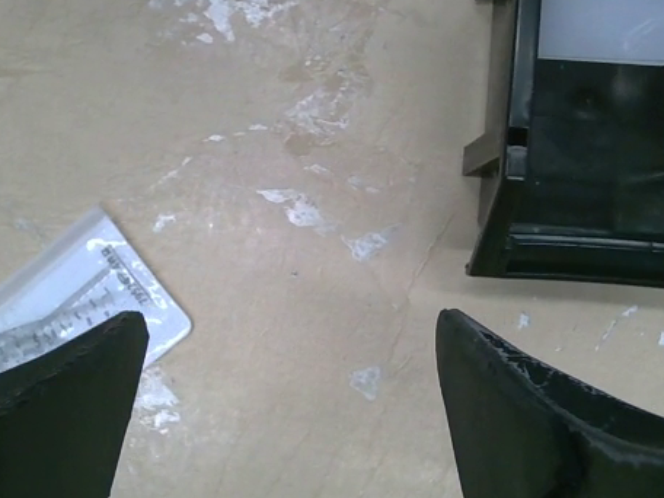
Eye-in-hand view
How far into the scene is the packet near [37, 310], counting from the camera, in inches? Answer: 11.4 inches.
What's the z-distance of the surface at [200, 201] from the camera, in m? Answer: 0.293 metres.
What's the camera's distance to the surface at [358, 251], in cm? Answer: 29.2 centimetres.
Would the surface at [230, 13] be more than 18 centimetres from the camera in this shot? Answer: Yes.
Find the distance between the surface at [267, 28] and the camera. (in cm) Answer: 29.0 centimetres.
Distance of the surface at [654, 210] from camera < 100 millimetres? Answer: No.
